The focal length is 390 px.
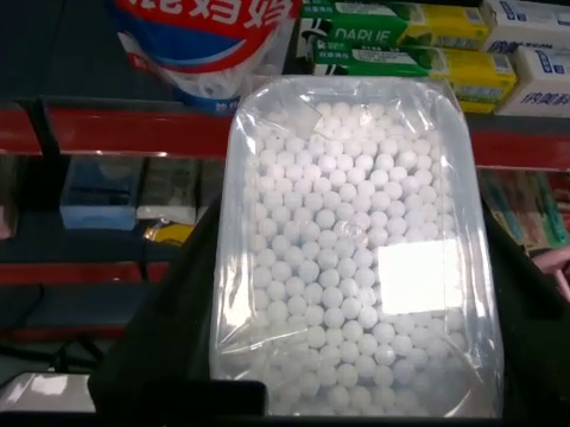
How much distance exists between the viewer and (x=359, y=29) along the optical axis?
0.355 meters

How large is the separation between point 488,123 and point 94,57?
0.377 metres

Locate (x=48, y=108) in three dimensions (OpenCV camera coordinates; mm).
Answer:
(-194, -86, 331)

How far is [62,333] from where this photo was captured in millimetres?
1076

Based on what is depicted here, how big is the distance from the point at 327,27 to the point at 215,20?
0.123 meters

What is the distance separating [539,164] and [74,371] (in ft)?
3.946

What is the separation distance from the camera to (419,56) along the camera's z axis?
1.110 feet

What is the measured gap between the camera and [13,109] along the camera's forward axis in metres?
0.330

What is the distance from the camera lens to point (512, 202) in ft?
2.698

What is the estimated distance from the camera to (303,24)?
342 millimetres

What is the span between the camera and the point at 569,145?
39.7 centimetres

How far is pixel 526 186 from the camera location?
0.851 meters

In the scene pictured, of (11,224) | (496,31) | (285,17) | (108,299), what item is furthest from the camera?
(108,299)

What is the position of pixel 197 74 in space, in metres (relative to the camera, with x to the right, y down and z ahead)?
(-0.067, -0.107, 0.303)

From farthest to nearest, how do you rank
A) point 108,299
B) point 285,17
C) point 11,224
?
1. point 108,299
2. point 11,224
3. point 285,17

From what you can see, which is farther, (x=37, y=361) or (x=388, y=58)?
(x=37, y=361)

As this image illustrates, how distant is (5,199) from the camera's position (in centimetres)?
68.7

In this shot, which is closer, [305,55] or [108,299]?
[305,55]

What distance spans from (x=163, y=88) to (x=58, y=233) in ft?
1.638

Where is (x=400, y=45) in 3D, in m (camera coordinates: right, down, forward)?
(0.111, -0.162, 0.371)

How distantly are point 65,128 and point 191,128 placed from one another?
0.103 metres

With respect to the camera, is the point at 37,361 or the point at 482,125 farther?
the point at 37,361

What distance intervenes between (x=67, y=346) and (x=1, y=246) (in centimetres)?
52.3
